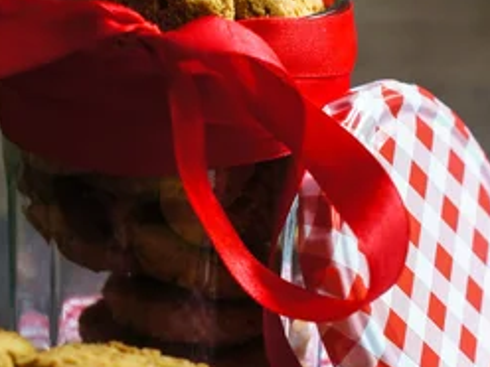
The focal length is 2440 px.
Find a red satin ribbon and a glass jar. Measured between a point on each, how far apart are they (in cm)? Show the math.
Red satin ribbon: pixel (4, 58), depth ≈ 73.1 cm
Glass jar: pixel (147, 265), depth ≈ 75.8 cm
Difference across the image ≈ 7.6 cm
Depth difference = 75.8 − 73.1 = 2.7 cm
Total distance = √(difference across the image² + depth difference²) = √(7.6² + 2.7²) = 8.1 cm
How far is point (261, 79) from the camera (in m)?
0.723
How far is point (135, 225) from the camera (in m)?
0.757
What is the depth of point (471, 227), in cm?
81.3
